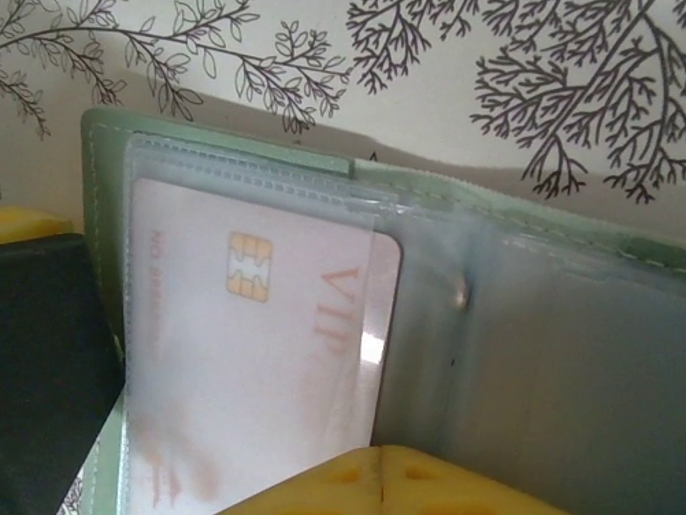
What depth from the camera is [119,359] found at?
0.389ft

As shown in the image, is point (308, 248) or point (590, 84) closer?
point (590, 84)

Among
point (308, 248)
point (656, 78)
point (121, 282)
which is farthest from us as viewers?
point (121, 282)

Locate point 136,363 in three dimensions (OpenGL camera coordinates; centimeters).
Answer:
(-4.6, -2.4, -12.1)

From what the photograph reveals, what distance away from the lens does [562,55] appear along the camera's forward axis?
0.239 ft

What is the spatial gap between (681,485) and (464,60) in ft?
0.228

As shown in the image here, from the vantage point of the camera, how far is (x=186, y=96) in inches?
4.21

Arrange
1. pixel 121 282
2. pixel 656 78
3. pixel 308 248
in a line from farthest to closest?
pixel 121 282, pixel 308 248, pixel 656 78

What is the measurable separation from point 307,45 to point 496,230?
0.148ft

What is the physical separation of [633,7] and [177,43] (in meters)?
0.080

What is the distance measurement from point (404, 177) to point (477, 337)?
0.028 meters

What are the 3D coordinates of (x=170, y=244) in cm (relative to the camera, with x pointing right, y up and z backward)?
(-3.5, 0.3, -11.0)

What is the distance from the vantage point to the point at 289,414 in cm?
10.3

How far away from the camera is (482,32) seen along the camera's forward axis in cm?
7.8

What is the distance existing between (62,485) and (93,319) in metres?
0.032

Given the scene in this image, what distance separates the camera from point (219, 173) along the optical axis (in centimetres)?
10.2

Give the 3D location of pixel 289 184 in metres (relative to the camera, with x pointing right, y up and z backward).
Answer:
(-0.009, 0.013, -0.095)

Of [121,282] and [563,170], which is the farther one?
[121,282]

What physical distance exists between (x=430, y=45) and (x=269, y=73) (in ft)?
0.100

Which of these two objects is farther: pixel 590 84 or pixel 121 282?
pixel 121 282

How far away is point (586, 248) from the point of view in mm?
74

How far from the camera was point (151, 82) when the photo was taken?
11.1cm

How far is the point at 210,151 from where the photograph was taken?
0.103 meters
